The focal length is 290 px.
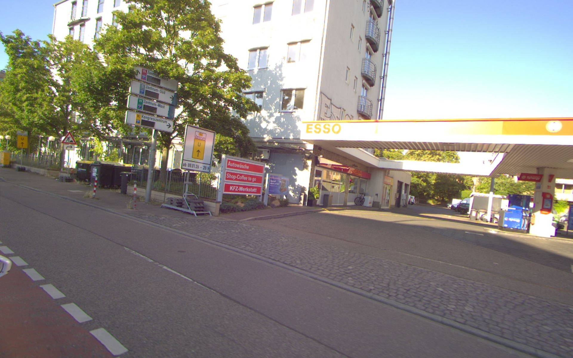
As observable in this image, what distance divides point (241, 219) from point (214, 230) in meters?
2.08

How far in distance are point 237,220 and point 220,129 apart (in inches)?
215

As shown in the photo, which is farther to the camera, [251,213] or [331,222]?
[331,222]

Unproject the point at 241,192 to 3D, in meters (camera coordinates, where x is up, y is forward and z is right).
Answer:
(-0.21, 12.18, -1.93)

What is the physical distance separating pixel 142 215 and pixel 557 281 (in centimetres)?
1091

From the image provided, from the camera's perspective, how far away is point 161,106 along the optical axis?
39.8 ft

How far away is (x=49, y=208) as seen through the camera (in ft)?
29.5

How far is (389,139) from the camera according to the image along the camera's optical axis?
1298cm

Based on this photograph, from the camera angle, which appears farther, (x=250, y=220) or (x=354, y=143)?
(x=354, y=143)

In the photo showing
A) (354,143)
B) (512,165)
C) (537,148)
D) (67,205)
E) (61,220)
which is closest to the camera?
(61,220)

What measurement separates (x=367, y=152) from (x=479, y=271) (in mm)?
19893

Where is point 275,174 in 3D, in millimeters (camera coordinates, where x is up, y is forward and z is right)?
(677, 17233, -726)

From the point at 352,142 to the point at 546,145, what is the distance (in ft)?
24.0

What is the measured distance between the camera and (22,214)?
7582mm

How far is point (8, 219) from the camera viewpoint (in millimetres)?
6731

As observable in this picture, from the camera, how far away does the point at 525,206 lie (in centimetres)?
1541

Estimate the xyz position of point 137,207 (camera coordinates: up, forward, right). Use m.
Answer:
(-0.74, 11.14, -5.68)

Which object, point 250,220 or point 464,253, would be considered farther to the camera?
point 250,220

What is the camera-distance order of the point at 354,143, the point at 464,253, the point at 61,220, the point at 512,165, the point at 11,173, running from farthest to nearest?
the point at 11,173 > the point at 512,165 > the point at 354,143 > the point at 464,253 > the point at 61,220

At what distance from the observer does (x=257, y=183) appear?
13.0 meters

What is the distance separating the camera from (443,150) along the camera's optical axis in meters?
14.0

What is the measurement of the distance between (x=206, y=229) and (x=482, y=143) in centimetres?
1050

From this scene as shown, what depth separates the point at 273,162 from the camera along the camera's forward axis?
706 inches
